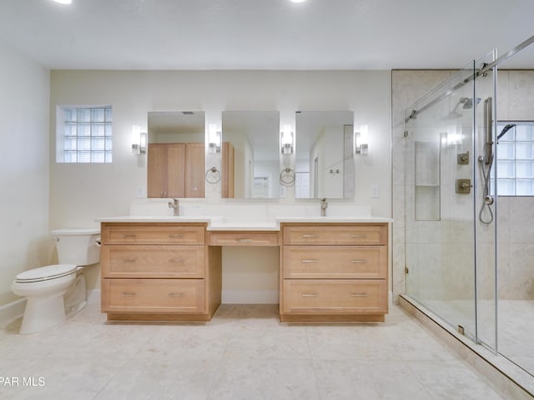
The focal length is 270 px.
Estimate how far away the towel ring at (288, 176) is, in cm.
264.6
